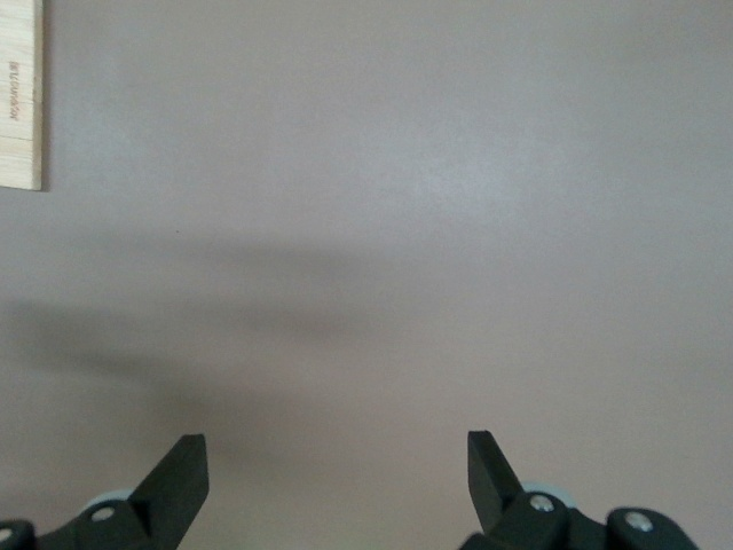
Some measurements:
Question: Looking at this photo, what's the depth of point [53, 163]? Measure in inches. No need to be exact.
Answer: 23

Question: the depth at point [505, 237]? Measure in inches. No need to be exact.
Answer: 23

Question: Estimate the true distance between point [505, 237] and point [716, 261]. Measure in inches. No need to be exact.
Answer: 11

Question: Check whether the distance from the camera to point [139, 413] is below 40 inches. (Y/N)
Answer: Y

Question: Find the depth of point [73, 331]. Measure in inches. No need to be exact.
Answer: 24

Question: In this picture, how far from the camera is point [574, 18]? Measure in inches. No need to be exact.
Answer: 21

